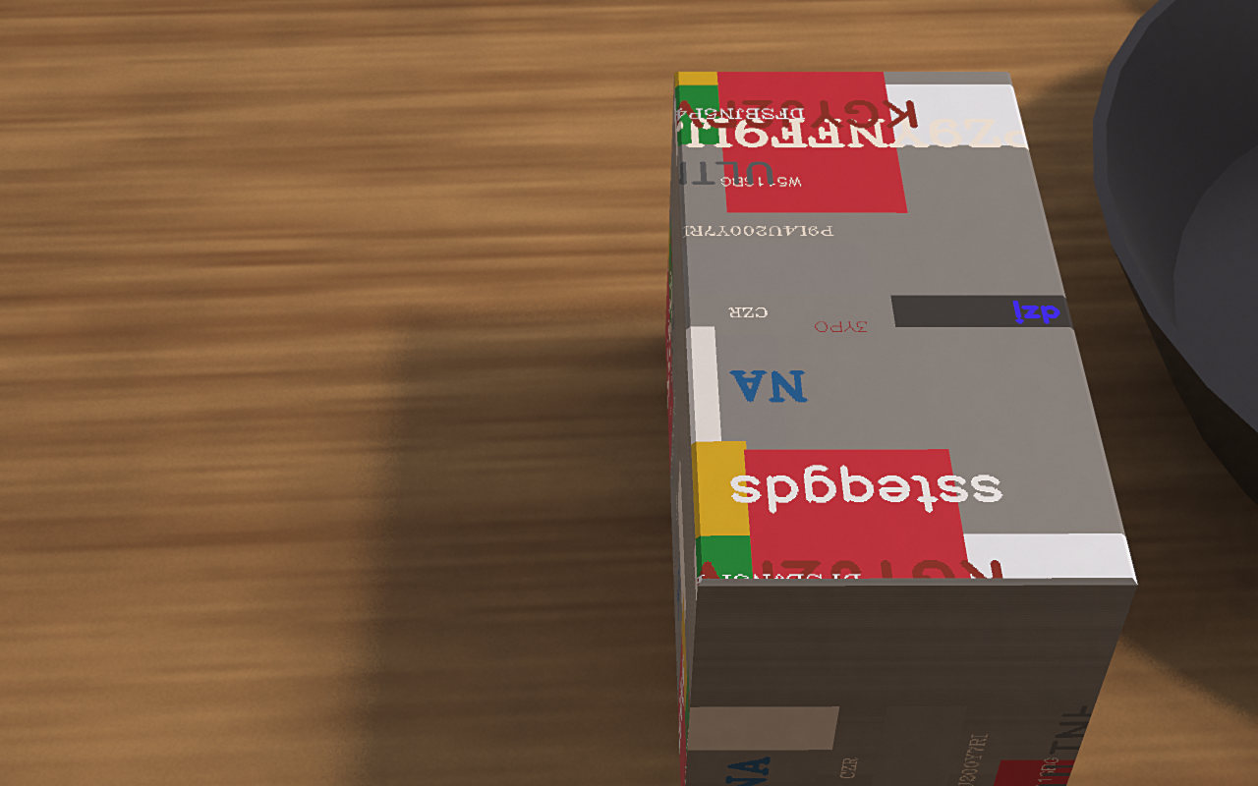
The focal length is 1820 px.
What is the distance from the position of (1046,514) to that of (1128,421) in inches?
4.98

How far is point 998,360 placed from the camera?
0.312 metres

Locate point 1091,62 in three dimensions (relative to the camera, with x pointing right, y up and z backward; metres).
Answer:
(0.126, 0.090, -0.496)

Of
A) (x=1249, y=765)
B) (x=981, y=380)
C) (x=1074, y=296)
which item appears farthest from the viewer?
(x=1074, y=296)

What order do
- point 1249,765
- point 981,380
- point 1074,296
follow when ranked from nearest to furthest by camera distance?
point 981,380 → point 1249,765 → point 1074,296

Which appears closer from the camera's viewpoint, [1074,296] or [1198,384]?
[1198,384]

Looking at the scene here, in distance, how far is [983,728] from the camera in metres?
0.310

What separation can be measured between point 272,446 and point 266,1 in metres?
0.168

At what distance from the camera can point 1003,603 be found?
0.930ft

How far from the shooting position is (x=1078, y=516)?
288 millimetres

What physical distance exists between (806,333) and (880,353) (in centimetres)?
1.3

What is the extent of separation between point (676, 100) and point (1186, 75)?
15.4 centimetres

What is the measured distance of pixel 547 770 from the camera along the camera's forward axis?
1.128 ft

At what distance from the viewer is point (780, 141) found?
35.1 cm

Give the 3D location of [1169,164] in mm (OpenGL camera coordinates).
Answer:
(130, 55, -438)

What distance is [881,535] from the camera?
28.5 centimetres

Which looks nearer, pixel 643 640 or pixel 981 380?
pixel 981 380

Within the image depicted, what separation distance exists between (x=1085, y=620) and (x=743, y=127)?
0.398ft

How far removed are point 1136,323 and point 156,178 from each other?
24.4cm

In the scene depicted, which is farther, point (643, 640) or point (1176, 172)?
point (1176, 172)

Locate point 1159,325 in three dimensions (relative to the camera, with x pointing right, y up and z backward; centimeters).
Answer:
(10.6, 1.3, -36.3)

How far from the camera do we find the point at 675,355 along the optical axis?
36.2 cm

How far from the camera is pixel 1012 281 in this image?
0.325 meters
